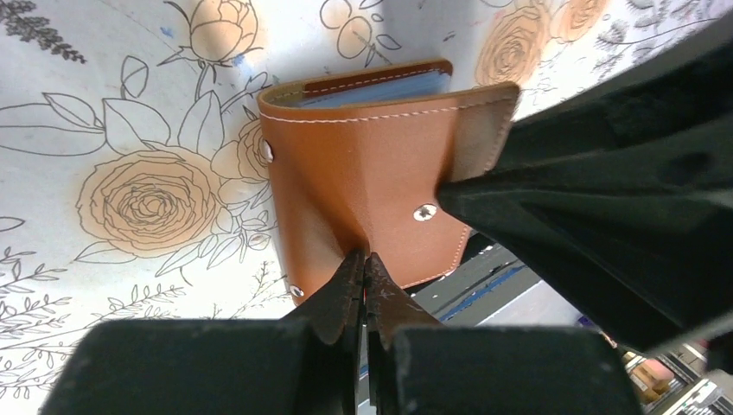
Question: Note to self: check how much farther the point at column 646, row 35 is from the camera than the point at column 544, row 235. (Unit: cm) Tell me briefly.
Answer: Just about 8.2 centimeters.

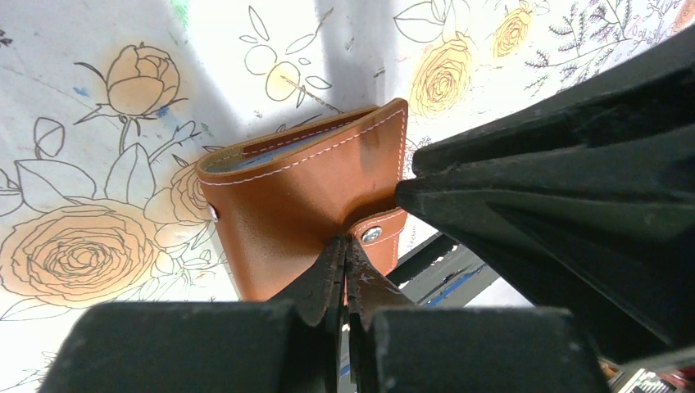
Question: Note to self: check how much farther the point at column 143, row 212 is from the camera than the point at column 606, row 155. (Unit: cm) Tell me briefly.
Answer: Just about 4.1 centimeters.

